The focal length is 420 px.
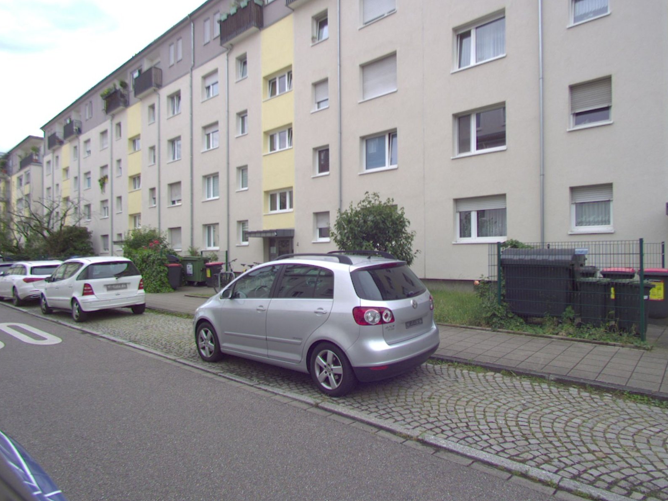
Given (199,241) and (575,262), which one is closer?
(575,262)

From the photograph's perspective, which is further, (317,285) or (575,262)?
(575,262)

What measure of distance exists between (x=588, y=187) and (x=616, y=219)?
1.13 metres

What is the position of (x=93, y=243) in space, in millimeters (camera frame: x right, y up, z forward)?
(-20156, 598, 35954)

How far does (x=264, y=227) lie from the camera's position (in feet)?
66.0

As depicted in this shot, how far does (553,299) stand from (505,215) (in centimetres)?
634

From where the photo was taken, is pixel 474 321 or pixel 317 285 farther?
pixel 474 321

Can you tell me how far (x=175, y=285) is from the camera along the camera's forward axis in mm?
17193

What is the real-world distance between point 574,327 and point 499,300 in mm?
1286

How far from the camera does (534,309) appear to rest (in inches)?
286

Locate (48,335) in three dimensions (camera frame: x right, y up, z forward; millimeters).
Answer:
(-5984, -1726, 9026)

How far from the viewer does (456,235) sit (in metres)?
13.5

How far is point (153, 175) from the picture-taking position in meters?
28.3

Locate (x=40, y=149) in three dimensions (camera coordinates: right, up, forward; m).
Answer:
(-35.68, 12.00, 52.28)

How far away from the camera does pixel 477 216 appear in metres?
13.1

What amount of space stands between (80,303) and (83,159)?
108ft

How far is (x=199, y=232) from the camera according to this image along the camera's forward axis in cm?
2426

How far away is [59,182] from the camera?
1681 inches

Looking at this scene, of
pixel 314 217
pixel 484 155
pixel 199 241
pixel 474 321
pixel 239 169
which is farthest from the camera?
pixel 199 241

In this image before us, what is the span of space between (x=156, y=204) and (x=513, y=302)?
84.1 ft

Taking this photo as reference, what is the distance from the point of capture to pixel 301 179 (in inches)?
724

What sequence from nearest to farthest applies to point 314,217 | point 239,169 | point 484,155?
point 484,155 < point 314,217 < point 239,169

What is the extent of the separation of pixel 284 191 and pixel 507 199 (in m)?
10.5
